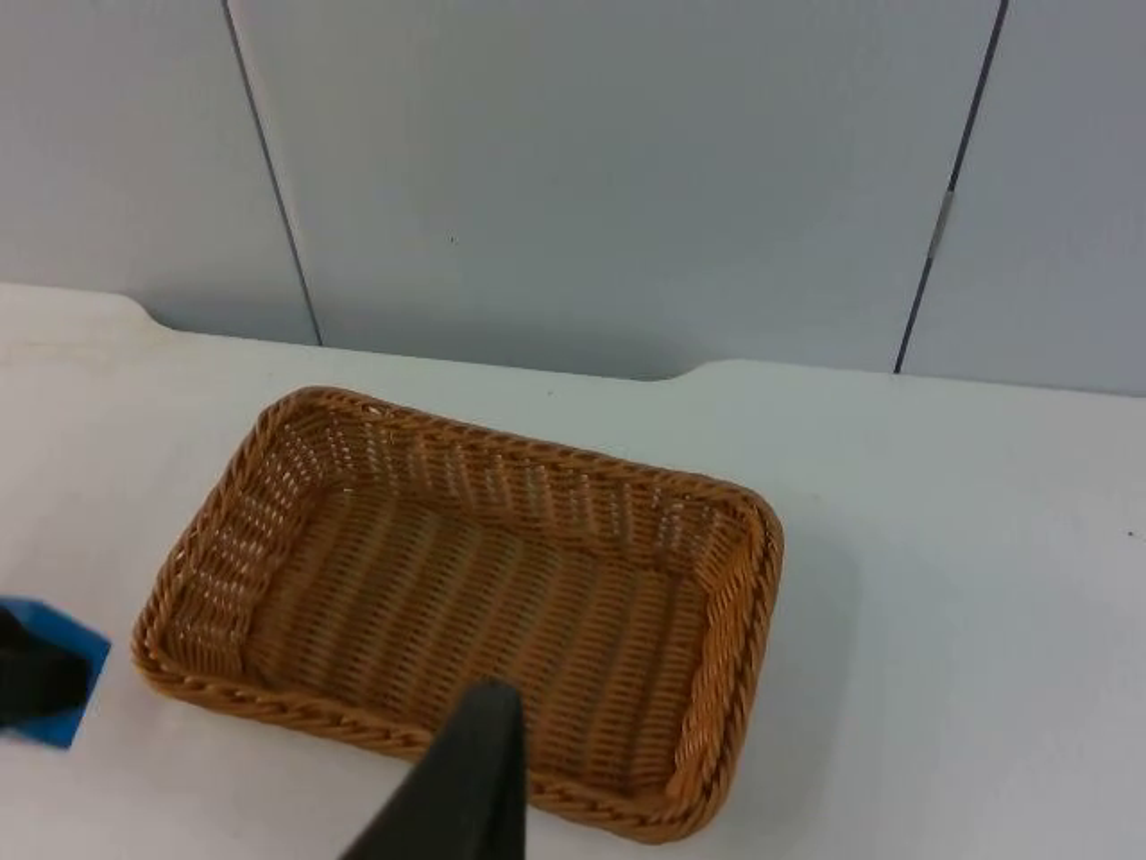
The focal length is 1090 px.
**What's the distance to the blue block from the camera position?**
18.4 inches

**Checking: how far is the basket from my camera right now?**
23.7 inches

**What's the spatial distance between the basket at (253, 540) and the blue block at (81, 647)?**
5.7 inches

